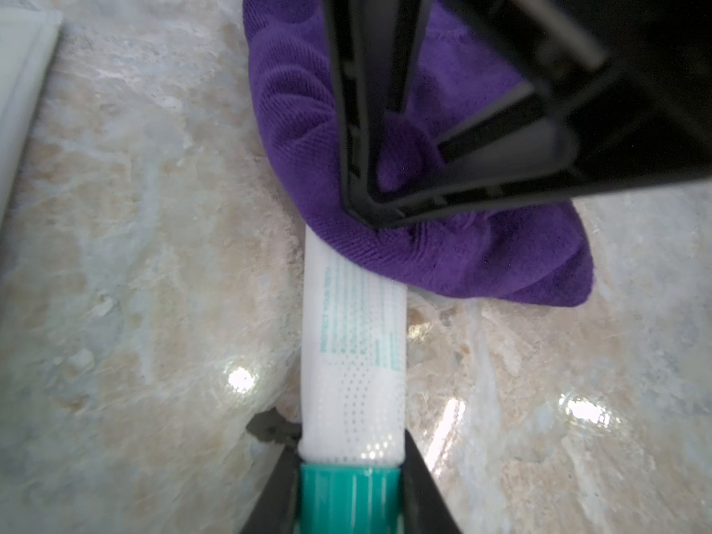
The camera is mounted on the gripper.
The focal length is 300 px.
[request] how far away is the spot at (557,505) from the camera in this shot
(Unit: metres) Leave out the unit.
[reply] 0.111
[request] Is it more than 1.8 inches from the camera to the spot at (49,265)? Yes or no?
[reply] yes
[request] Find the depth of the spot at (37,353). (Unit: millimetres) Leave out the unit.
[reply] 89
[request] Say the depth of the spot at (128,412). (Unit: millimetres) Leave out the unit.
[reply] 90
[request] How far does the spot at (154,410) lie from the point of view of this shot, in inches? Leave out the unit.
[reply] 3.6
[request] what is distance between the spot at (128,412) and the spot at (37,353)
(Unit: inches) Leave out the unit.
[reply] 1.3
